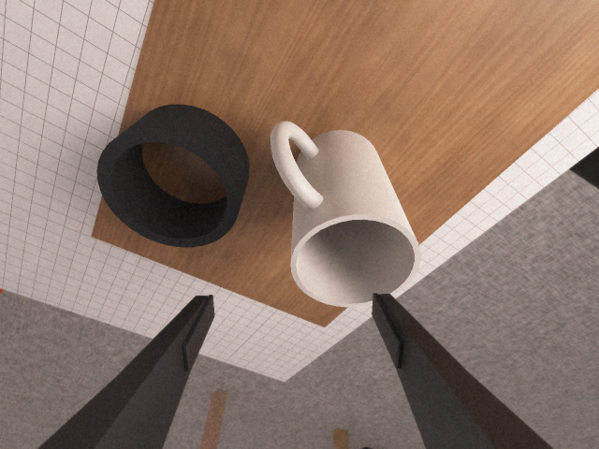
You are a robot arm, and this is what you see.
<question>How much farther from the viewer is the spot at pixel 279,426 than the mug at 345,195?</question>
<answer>Around 223.1cm deeper.</answer>
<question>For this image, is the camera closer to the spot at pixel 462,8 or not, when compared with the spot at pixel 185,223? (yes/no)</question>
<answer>yes</answer>
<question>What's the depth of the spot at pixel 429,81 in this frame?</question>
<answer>The spot at pixel 429,81 sits about 20.7cm away.</answer>
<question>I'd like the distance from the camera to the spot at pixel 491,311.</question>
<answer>I'd estimate 150.0cm.</answer>
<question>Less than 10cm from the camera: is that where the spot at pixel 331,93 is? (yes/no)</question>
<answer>no</answer>
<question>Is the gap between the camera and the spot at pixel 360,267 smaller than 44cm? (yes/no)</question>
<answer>yes</answer>
